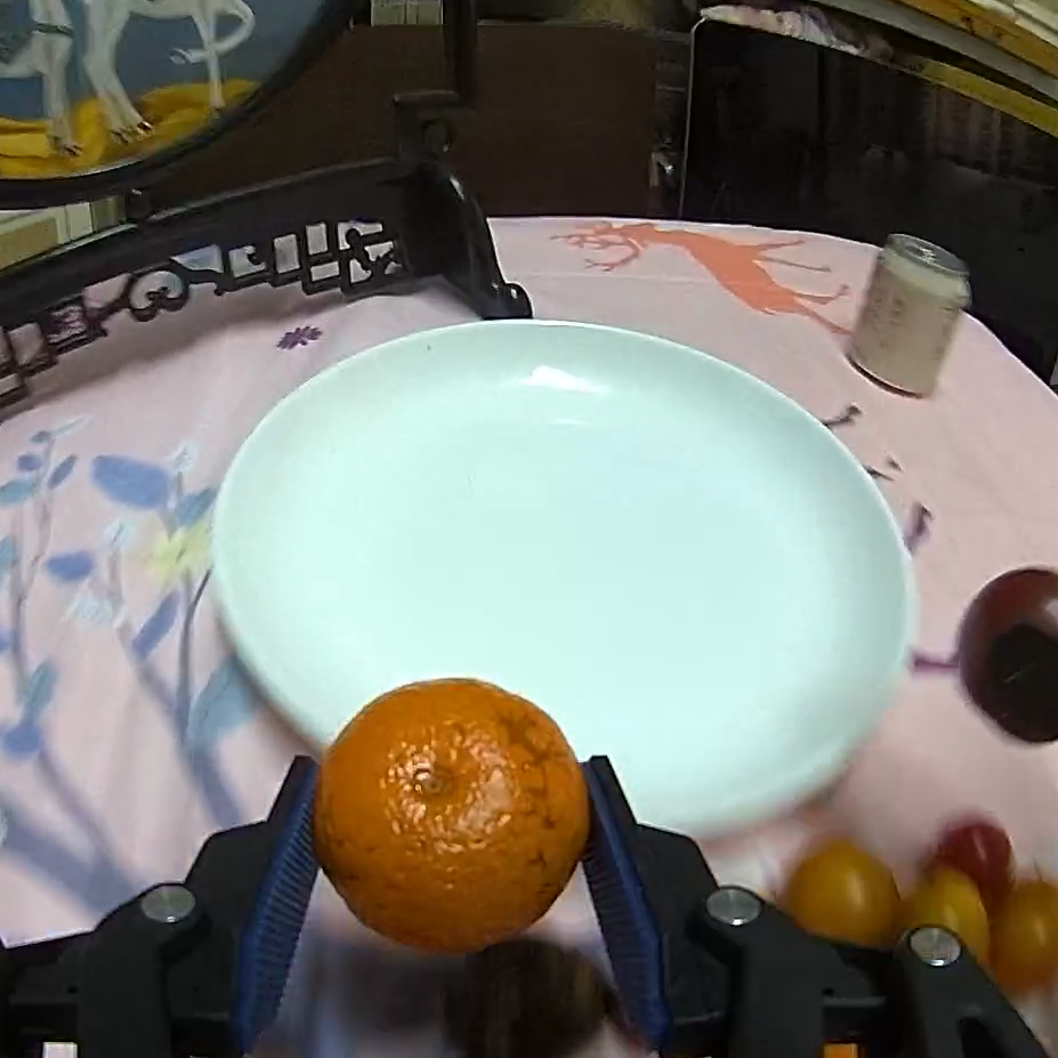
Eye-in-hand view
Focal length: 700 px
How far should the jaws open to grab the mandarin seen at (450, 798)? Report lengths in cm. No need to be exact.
Approximately 4 centimeters.
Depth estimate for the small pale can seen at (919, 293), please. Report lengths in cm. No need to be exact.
Depth: 31 centimeters.
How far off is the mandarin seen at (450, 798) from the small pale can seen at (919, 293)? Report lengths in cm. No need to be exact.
That's roughly 40 centimeters.
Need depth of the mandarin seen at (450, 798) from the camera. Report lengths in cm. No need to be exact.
The mandarin seen at (450, 798) sits about 10 centimeters away.
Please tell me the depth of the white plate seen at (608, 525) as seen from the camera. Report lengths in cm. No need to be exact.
It's roughly 27 centimeters from the lens.
